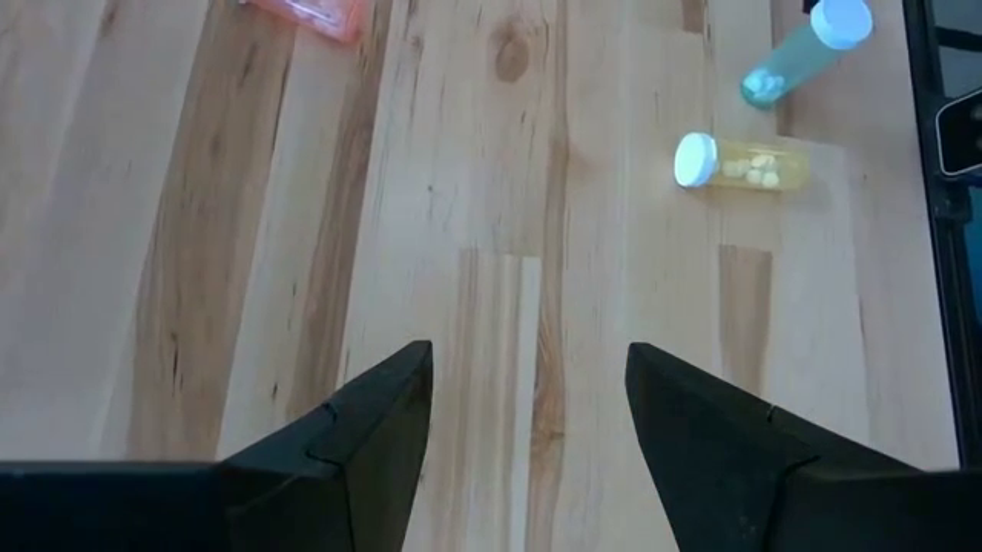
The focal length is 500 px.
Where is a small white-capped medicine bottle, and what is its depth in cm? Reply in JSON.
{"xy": [717, 161], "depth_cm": 24.2}
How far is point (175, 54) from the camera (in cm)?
23.1
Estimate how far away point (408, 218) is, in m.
0.231
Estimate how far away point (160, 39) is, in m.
0.231
